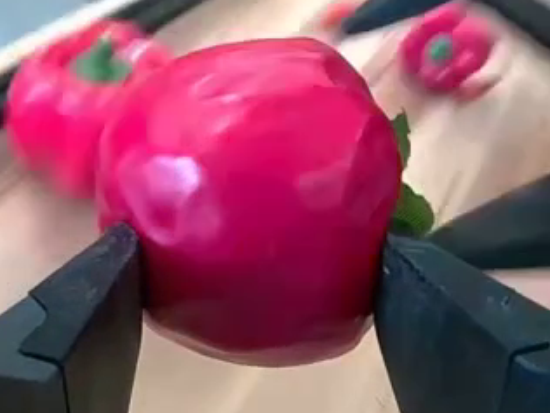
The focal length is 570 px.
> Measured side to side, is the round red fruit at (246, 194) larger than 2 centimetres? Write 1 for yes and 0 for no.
1
